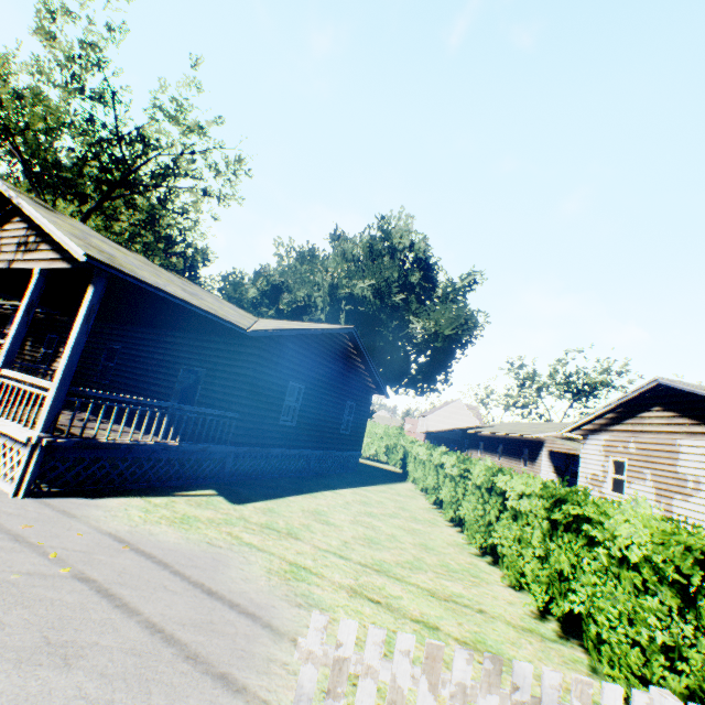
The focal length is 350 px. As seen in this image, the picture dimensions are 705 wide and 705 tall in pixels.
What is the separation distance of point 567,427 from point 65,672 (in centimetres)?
2082

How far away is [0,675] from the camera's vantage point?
113 inches

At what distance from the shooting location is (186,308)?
30.1ft

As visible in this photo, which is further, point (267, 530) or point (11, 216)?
point (11, 216)

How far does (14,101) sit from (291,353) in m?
23.1

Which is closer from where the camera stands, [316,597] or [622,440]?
[316,597]

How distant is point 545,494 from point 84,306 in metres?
9.67

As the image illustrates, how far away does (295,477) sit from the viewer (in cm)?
1402

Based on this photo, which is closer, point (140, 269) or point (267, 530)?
point (267, 530)

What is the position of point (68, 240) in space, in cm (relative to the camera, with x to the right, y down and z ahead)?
(-539, -212, 670)

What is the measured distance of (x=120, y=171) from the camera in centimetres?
2528

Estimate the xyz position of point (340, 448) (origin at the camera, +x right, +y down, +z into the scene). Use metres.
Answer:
(-0.57, 4.77, 17.44)

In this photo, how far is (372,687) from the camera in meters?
2.28

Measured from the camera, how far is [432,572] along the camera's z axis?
717 cm

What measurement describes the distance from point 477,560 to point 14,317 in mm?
23800

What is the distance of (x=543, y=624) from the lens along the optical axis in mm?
5949

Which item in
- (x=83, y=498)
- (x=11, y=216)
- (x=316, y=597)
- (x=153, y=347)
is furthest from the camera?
(x=153, y=347)

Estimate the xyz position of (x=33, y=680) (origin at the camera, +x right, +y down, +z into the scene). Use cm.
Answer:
(-261, 269, 289)

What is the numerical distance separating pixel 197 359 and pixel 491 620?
11.0 meters

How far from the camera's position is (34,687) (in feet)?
9.27

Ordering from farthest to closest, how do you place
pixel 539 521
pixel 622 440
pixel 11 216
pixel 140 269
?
pixel 622 440 → pixel 11 216 → pixel 140 269 → pixel 539 521

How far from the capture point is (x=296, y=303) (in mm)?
37094

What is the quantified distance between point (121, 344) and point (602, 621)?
16633 millimetres
